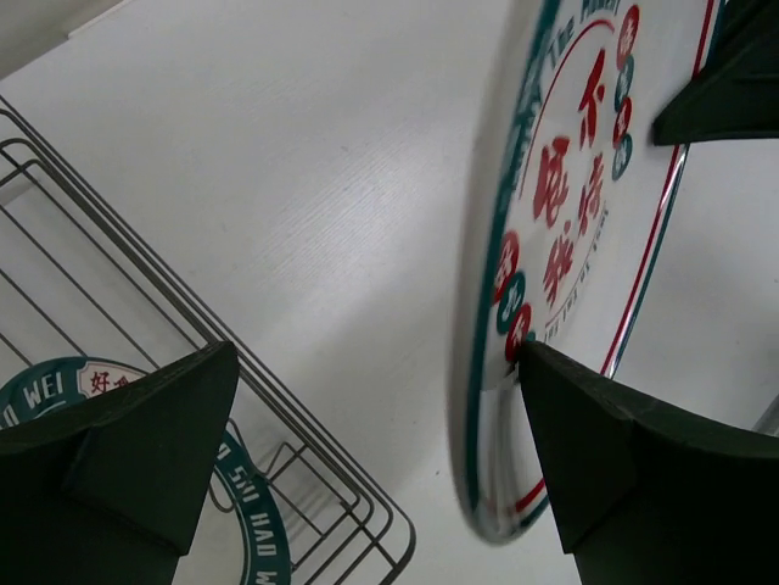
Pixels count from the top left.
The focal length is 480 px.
Q1. Where should a highlight box go to cover the plate seen at (572,189), right or left?
A1. right

Q2. Should a planner that only sees the right half of the picture be able to grasp the dish rack seen at (88,289)?
A2. no

